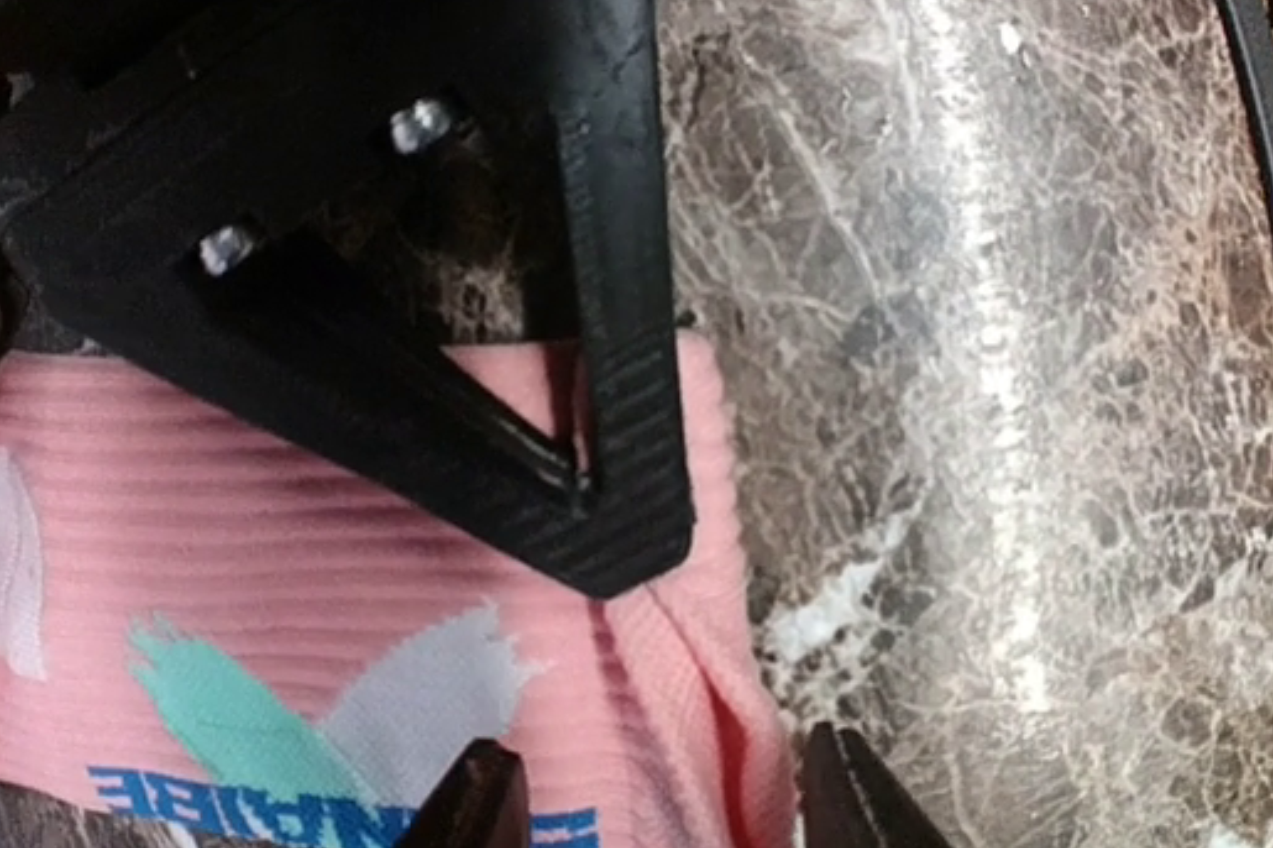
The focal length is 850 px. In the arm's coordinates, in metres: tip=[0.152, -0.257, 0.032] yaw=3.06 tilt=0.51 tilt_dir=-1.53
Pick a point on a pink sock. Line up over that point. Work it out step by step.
Pink sock: pixel (203, 629)
Spot straight below the gripper: (675, 726)
Offset right in the picture ≈ -0.071 m
Offset up in the picture ≈ 0.010 m
Picture right, in the arm's axes = (cos(yaw), sin(yaw)) = (cos(3.06), sin(3.06)) = (-0.997, 0.082)
Picture up, in the arm's axes = (-sin(yaw), cos(yaw)) = (-0.082, -0.997)
Move = offset right · picture right + offset up · picture up = -0.071 · (-0.997, 0.082) + 0.010 · (-0.082, -0.997) = (0.070, -0.016) m
Target = tip + move = (0.152, -0.257) + (0.070, -0.016) = (0.222, -0.273) m
Length of the move = √(0.070² + (-0.016)²) = 0.072 m
Already lined up (within 0.02 m)? 0.072 ≥ 0.02, so no
